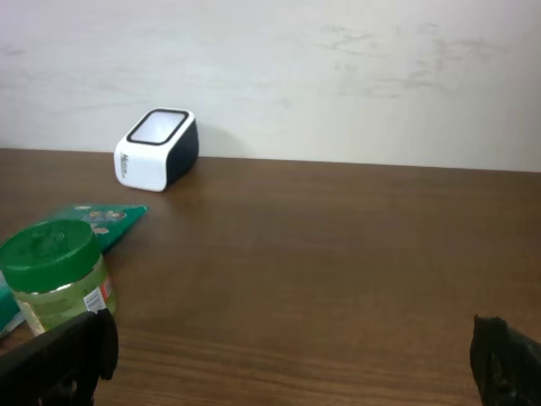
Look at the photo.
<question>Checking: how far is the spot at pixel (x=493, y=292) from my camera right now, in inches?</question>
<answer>~13.5 inches</answer>
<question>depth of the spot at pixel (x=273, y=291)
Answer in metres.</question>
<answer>~0.353 metres</answer>
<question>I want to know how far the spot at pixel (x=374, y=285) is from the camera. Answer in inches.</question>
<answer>~14.0 inches</answer>
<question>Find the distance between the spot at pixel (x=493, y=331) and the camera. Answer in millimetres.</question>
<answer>~84 millimetres</answer>
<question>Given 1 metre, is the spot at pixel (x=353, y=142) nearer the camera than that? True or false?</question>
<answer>true</answer>
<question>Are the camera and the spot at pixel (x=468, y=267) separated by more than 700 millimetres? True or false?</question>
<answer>false</answer>
